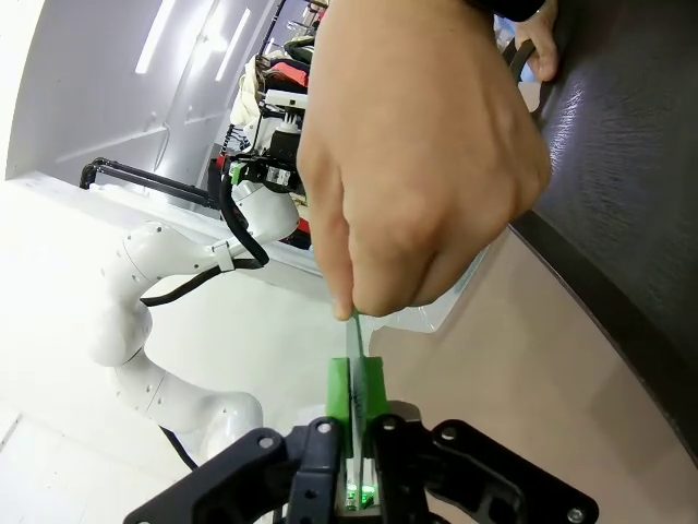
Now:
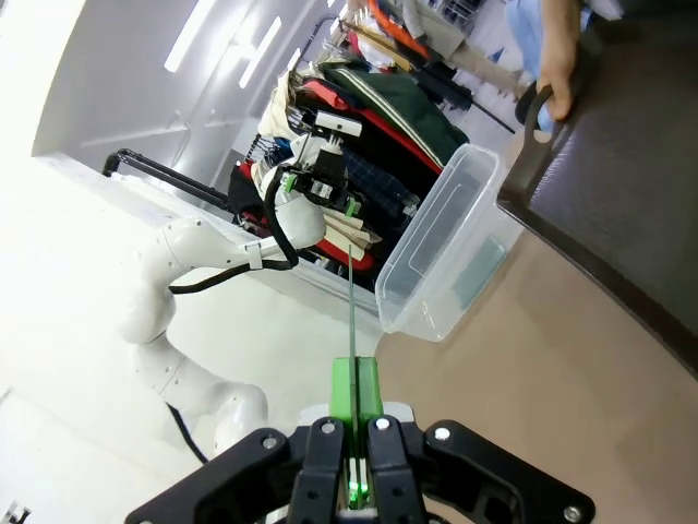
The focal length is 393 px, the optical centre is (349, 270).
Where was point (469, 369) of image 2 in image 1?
[468, 364]
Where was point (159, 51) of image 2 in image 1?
[127, 56]
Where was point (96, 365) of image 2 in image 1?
[99, 380]
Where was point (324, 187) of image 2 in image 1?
[281, 172]
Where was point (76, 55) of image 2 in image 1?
[38, 71]
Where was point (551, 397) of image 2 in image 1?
[565, 400]
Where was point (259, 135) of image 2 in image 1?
[232, 126]
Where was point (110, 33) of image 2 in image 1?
[71, 43]
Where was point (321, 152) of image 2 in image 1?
[275, 133]
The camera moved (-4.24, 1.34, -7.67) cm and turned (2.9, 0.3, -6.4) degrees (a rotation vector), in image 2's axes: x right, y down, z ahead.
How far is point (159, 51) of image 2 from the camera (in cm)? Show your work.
In image 1: (127, 56)
Lens distortion: too large to triangulate
Depth ≈ 229.6 cm
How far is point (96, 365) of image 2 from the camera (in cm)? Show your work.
In image 1: (99, 380)
Lens distortion: too large to triangulate
Depth ≈ 201.9 cm
